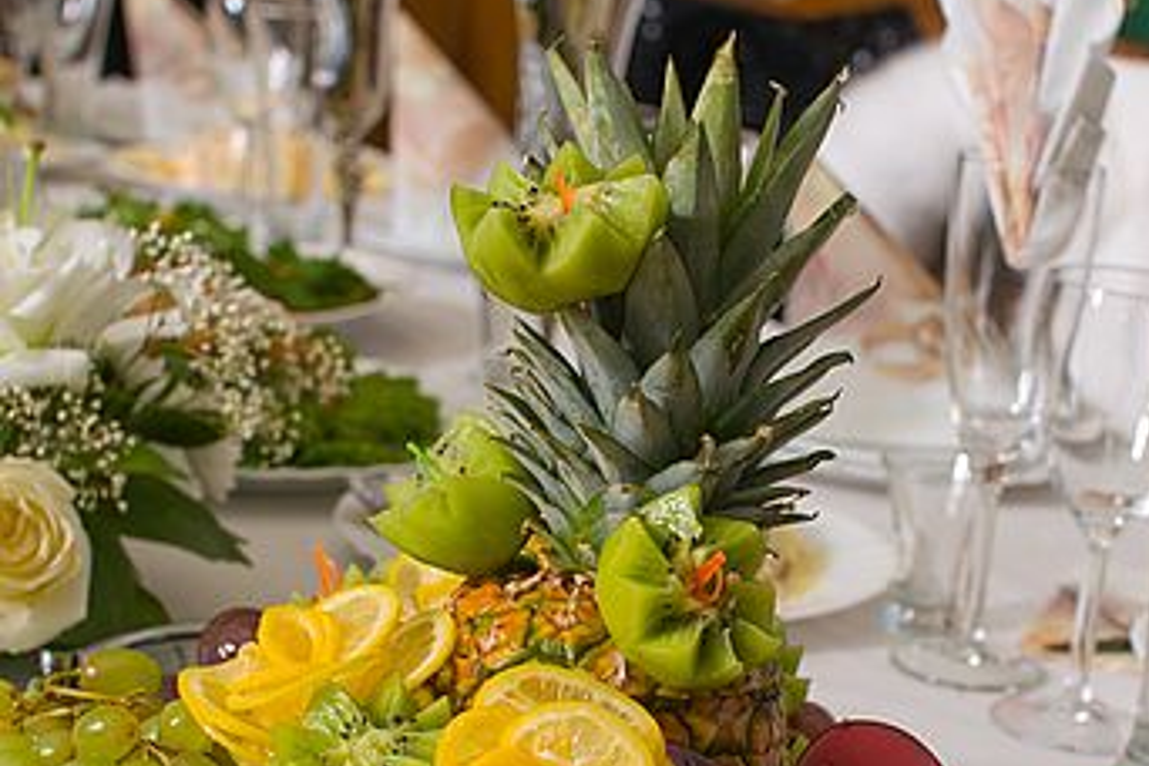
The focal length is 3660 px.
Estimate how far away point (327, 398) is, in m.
1.519
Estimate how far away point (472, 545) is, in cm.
105.5
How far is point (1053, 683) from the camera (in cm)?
135.1
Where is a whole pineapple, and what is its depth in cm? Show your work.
Pixel: (660, 408)
Edge pixels: (666, 78), (666, 730)
Apparent size = 730 − 78 = 652 px
Actual size ≈ 18.5 cm
Distance from the camera = focal length × actual size ÷ apparent size = 3660 × 18.5 ÷ 652 = 103.8 cm
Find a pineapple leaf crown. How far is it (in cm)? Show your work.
Pixel: (680, 324)
Edge pixels: (586, 566), (727, 48)
Apparent size = √((727 − 586)² + (566 − 48)²) = 537 px
Actual size ≈ 15.3 cm
Distance from the camera = focal length × actual size ÷ apparent size = 3660 × 15.3 ÷ 537 = 104.3 cm
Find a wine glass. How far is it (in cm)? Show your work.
Pixel: (986, 424)
Edge pixels: (972, 687), (979, 162)
Apparent size = √((979 − 972)² + (687 − 162)²) = 525 px
Actual size ≈ 19.3 cm
Distance from the camera = focal length × actual size ÷ apparent size = 3660 × 19.3 ÷ 525 = 134.5 cm
